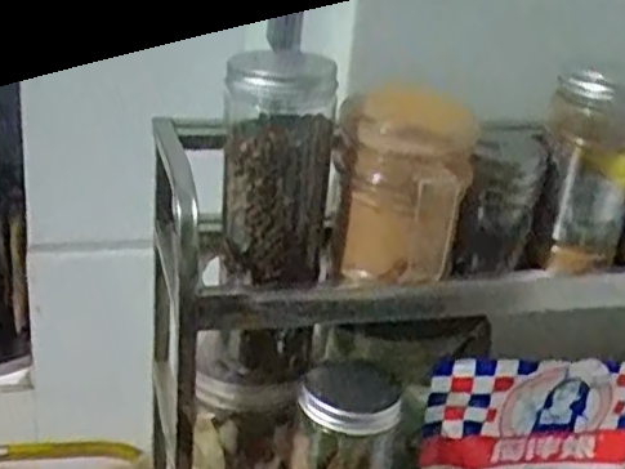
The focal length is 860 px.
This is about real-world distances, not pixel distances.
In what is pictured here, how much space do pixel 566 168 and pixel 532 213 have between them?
1.23 inches

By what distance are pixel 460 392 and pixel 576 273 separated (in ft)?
0.333

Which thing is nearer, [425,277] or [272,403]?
[425,277]

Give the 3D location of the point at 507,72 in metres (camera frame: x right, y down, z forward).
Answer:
(0.104, -0.087, 0.464)

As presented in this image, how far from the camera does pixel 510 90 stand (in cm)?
46.6

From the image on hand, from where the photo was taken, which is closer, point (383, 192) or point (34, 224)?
point (383, 192)

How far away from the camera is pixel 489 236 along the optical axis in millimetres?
490

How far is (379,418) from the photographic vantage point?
0.428 metres

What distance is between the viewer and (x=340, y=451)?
0.444 m

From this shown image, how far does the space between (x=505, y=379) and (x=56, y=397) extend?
70.1 cm

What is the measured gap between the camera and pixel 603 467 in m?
0.510

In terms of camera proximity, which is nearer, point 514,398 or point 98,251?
point 514,398

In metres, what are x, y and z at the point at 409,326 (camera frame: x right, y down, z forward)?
(0.051, 0.049, 0.456)

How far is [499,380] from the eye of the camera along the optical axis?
0.469 meters

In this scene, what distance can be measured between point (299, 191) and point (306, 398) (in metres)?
0.104

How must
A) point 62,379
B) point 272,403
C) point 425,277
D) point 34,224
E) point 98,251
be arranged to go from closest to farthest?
point 425,277 < point 272,403 < point 34,224 < point 98,251 < point 62,379

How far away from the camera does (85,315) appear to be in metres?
0.925

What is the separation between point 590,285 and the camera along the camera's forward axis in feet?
1.645

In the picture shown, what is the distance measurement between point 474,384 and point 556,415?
0.059 m

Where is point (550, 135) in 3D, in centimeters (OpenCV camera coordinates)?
(13.3, -5.5, 48.2)

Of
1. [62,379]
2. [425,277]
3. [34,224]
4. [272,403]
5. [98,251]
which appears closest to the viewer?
[425,277]

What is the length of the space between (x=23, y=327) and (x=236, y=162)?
581mm

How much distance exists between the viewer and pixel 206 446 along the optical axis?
487 mm
